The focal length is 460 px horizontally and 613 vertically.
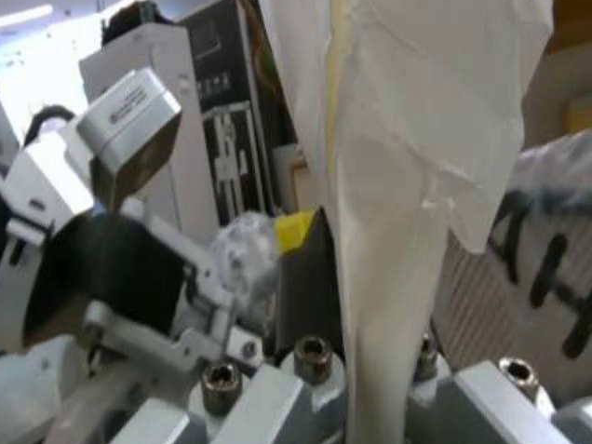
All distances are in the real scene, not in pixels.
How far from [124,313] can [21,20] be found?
5.89 m

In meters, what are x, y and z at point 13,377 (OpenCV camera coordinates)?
(-0.736, 0.304, 1.163)

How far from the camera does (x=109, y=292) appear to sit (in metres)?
0.17

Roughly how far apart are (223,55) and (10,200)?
2684 mm

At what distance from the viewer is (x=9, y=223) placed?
0.558 ft

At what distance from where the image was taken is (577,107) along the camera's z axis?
5.724ft

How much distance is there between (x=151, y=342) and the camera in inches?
7.05

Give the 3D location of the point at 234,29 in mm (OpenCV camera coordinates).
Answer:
(-365, -850, 2692)

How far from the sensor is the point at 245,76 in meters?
2.65

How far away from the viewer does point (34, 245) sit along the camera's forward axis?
0.556 ft

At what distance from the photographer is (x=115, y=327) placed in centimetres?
17.5

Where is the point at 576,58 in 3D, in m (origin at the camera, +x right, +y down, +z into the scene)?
(1.190, -0.521, 1.932)

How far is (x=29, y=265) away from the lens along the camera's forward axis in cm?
17.3

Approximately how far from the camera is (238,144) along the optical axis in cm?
245.2

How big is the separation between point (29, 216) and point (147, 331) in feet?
0.18
